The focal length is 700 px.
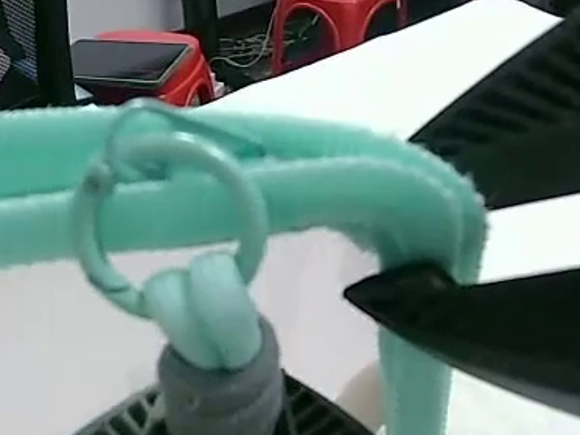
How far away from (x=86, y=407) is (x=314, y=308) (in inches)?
4.84

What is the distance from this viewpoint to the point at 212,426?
93 millimetres

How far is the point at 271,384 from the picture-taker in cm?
9.6

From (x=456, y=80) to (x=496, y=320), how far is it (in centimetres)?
46.3

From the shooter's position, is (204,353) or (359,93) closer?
(204,353)

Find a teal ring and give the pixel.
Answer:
(170, 216)

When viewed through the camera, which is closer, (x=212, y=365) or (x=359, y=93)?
(x=212, y=365)

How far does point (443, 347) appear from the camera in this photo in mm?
94

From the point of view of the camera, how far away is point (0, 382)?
0.343 metres

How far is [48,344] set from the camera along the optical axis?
36.1cm

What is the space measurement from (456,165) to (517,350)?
0.031 metres

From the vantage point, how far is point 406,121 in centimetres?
49.1

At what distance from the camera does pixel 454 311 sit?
9.3cm

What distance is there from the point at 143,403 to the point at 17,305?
31.2cm

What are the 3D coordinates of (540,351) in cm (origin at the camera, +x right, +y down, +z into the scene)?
(2.9, 1.6, 8.3)

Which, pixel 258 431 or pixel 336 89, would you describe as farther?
pixel 336 89

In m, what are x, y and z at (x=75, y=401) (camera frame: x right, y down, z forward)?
(-0.103, 0.089, 0.328)

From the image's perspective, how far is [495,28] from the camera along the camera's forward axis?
58.7 centimetres
